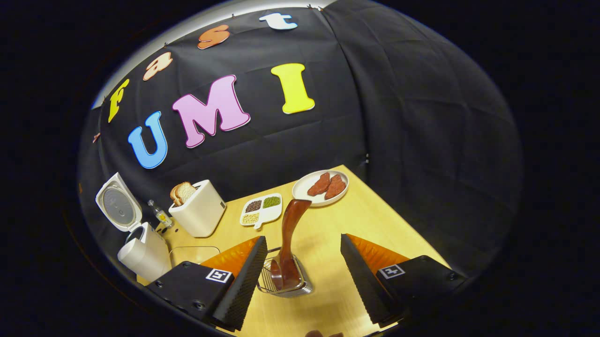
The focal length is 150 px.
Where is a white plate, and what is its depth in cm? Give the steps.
Pixel: (301, 187)
Edge pixels: (292, 195), (349, 181)
Size in the image = sqrt((349 - 292)^2 + (195 - 181)^2) = 59 px
Actual size: about 20.3 cm
Depth = focal length * actual size / size in the image = 150 * 20.3 / 59 = 51.6 cm
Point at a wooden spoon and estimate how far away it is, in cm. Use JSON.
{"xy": [280, 274], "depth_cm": 16.3}
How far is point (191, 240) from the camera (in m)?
0.419
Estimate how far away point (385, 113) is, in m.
0.618
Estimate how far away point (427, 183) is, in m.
0.533
